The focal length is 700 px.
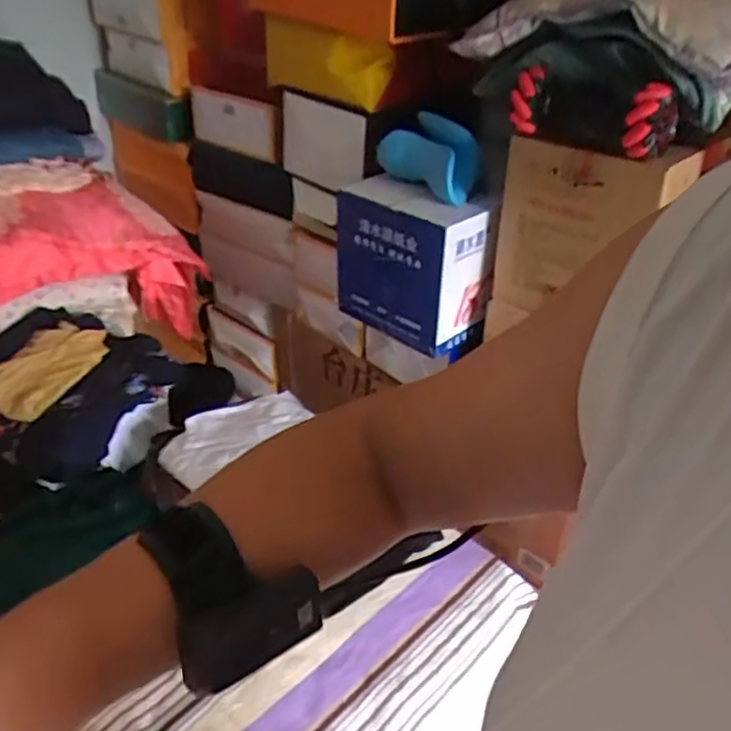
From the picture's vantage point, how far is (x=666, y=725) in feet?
0.679

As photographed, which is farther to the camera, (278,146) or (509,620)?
(278,146)

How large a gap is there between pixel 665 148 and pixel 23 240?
1.083 meters

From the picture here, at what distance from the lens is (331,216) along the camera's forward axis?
1.400m

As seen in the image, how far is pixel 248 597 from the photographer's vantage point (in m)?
0.327

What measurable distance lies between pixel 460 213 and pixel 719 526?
1025 millimetres

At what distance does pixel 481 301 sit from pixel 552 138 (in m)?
0.314

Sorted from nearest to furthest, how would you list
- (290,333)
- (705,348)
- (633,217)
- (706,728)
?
(706,728)
(705,348)
(633,217)
(290,333)

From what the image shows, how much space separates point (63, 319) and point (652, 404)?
4.499ft

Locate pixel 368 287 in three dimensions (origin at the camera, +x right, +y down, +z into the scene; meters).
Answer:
(0.006, -0.143, 1.274)

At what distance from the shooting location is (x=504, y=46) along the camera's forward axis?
1.073m

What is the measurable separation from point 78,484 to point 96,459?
0.171 feet

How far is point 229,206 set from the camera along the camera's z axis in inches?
65.23

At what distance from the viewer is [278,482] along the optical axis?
37.9cm

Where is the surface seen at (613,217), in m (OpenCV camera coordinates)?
(0.382, -0.228, 1.075)

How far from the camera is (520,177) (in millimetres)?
1059

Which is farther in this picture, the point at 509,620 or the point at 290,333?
the point at 290,333

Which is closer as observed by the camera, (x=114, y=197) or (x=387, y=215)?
(x=387, y=215)

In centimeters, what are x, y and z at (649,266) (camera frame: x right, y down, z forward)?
(10.4, -3.6, 25.4)

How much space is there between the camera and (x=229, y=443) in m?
1.240

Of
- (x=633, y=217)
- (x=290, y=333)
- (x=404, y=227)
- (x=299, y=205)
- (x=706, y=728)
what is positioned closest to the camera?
(x=706, y=728)

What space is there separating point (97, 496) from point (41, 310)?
1.340 feet

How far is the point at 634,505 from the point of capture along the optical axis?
0.247 metres
